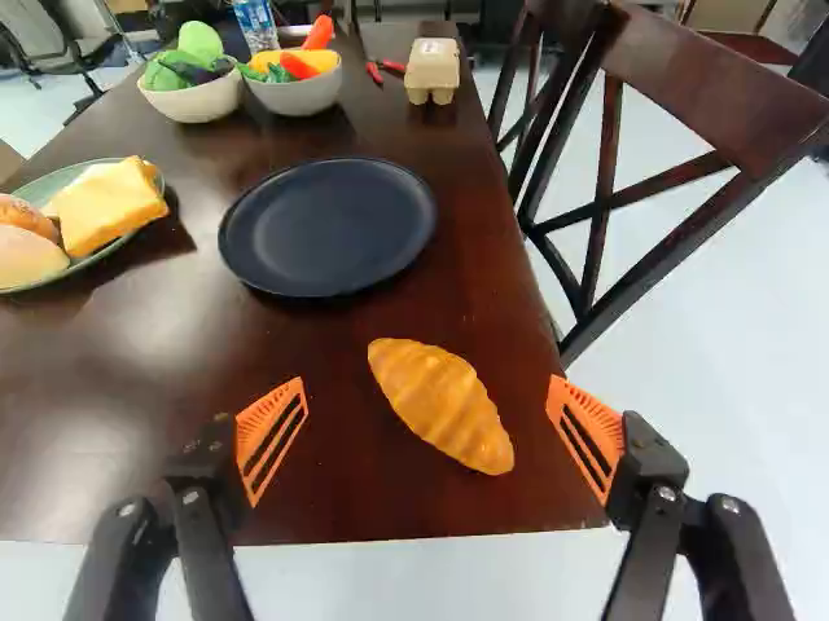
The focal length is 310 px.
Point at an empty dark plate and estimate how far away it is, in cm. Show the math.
Pixel: (329, 230)
Edges: (217, 242), (436, 215)
Apparent size = √((436 - 217)² + (242 - 215)²) = 221 px
Actual size ≈ 25.4 cm
Distance = focal length · actual size / apparent size = 310 · 25.4 / 221 = 35.6 cm
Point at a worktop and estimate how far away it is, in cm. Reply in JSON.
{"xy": [259, 324], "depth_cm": 30.7}
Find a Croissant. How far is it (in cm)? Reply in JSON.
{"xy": [441, 404], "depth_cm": 21.7}
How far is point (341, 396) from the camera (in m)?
0.264
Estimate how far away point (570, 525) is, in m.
0.211
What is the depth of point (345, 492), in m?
0.224
